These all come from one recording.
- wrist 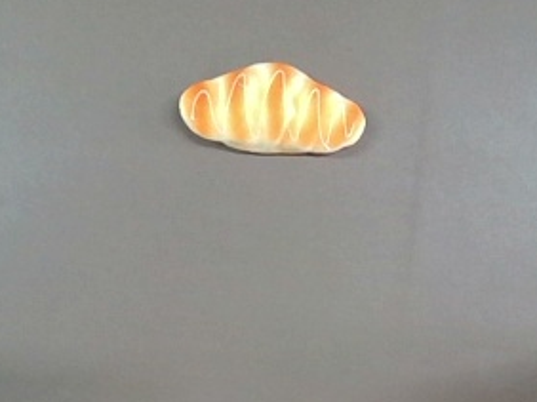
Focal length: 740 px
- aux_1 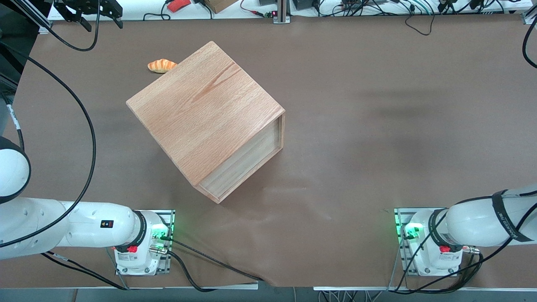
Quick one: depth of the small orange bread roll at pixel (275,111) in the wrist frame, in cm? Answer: 53.0 centimeters
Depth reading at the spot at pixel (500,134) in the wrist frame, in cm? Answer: 54.8 centimeters
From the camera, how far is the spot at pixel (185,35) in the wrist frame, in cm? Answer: 55.8 centimeters
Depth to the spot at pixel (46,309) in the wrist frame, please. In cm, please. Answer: 54.8 centimeters
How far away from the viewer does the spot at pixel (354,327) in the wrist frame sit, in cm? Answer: 54.1 centimeters
